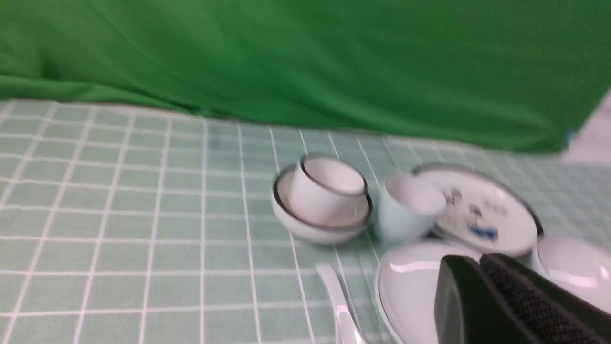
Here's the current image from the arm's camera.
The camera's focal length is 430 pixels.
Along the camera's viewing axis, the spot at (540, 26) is 0.663 metres out.
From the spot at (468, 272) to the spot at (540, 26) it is 0.692 metres.
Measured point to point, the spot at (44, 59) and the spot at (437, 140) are 0.605 metres apart.
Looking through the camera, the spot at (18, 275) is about 0.365 metres away.
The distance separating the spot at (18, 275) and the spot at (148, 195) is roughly 0.145 metres.
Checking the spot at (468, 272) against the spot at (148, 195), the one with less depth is the spot at (468, 272).
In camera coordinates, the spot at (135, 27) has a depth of 0.552 metres.
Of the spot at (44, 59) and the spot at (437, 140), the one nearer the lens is the spot at (44, 59).
